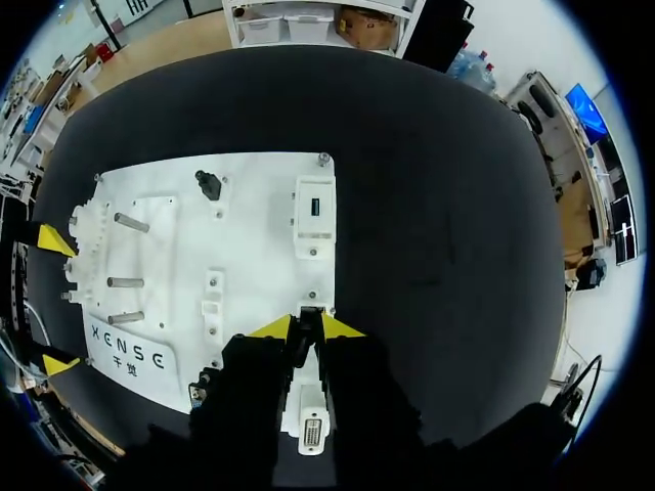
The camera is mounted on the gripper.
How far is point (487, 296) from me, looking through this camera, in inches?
6.5 inches.
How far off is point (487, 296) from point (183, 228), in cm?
I'd say 29.6 centimeters.
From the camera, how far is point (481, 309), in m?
I'd estimate 0.163 meters.
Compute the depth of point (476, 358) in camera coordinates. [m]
Maybe 0.153 meters.
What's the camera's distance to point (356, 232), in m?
Maybe 0.171 meters.
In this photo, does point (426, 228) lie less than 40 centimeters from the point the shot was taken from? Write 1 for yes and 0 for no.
1
